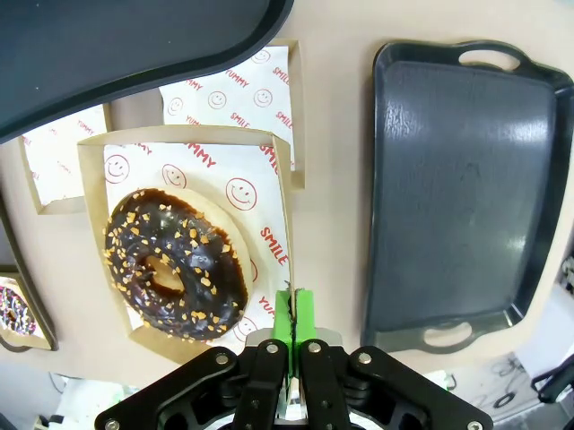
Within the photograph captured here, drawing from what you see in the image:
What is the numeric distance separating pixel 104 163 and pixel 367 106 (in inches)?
9.84

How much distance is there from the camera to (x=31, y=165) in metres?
0.31

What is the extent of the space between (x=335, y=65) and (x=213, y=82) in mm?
120

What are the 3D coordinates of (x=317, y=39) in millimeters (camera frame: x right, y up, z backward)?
(25, 176, -279)

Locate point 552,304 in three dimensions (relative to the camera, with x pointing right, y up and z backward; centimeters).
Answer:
(148.1, -46.2, -137.7)

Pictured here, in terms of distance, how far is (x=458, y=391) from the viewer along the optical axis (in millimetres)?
1948

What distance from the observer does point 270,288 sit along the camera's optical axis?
164 millimetres

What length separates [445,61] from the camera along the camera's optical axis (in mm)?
282

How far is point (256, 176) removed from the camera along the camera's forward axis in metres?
0.14

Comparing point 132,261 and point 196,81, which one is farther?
point 196,81

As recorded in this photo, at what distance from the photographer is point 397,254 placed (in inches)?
14.86

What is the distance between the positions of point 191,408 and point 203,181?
0.10 metres

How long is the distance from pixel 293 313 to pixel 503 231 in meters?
0.38

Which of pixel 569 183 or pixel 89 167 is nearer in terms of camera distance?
pixel 89 167

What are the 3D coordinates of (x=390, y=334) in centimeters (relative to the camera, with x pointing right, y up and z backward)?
(14.1, -15.9, -43.0)

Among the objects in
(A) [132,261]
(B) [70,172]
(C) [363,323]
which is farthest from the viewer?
(C) [363,323]

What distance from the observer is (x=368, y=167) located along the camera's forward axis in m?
0.34

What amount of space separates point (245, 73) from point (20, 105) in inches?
10.84

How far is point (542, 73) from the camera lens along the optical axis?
275 mm

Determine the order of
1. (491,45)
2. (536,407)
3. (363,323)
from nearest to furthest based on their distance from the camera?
1. (491,45)
2. (363,323)
3. (536,407)

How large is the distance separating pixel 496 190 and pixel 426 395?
0.35m

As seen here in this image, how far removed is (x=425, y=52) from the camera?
0.27m

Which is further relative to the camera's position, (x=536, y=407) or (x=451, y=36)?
(x=536, y=407)
